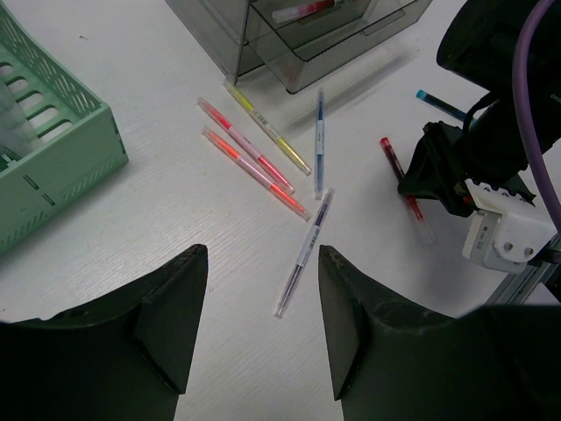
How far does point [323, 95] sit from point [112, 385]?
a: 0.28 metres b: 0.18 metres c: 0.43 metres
c
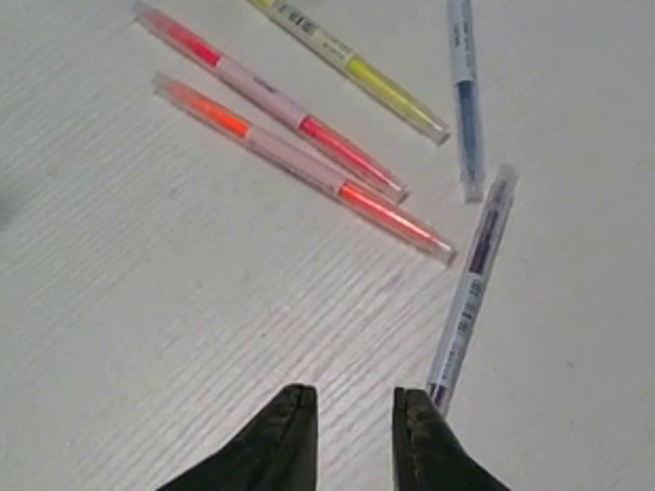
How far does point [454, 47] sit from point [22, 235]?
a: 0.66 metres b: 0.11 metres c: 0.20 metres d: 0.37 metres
c
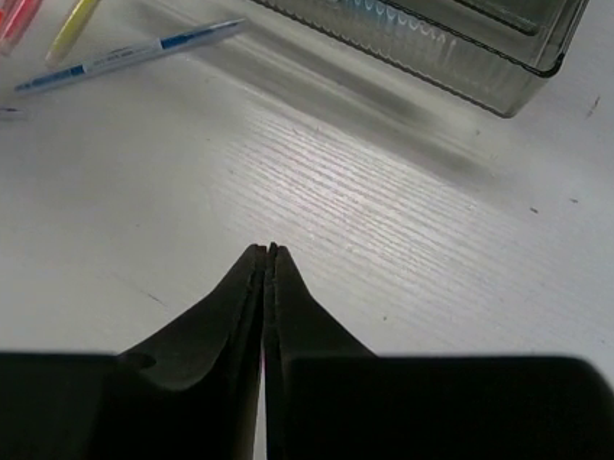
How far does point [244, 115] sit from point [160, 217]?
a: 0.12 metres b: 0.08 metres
b
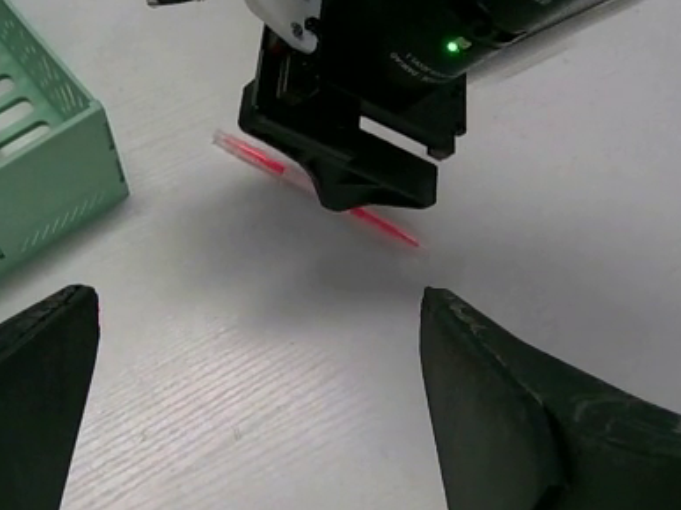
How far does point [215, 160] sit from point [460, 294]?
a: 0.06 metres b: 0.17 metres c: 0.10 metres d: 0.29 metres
b
